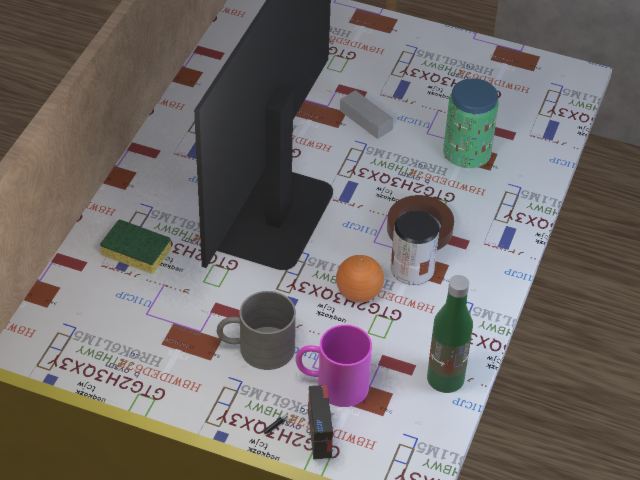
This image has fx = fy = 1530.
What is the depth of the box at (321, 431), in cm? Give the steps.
Real span ≈ 11.0 cm
Opposite edges: (316, 385), (324, 458)
Apparent span = √((324 − 316)² + (458 − 385)²) = 73 px
Depth = focal length × real span / apparent span = 1530 × 11.0 / 73 = 230.5 cm
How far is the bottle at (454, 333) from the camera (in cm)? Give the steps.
Real span ≈ 5.9 cm
Opposite edges: (432, 331), (471, 336)
Apparent span = √((471 − 432)² + (336 − 331)²) = 39 px
Depth = focal length × real span / apparent span = 1530 × 5.9 / 39 = 231.5 cm
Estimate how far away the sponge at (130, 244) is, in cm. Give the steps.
Real span ≈ 10.6 cm
Opposite edges: (106, 235), (164, 257)
Apparent span = √((164 − 106)² + (257 − 235)²) = 62 px
Depth = focal length × real span / apparent span = 1530 × 10.6 / 62 = 261.6 cm
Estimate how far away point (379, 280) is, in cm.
249.0
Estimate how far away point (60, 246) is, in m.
2.595
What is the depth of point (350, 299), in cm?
250.1
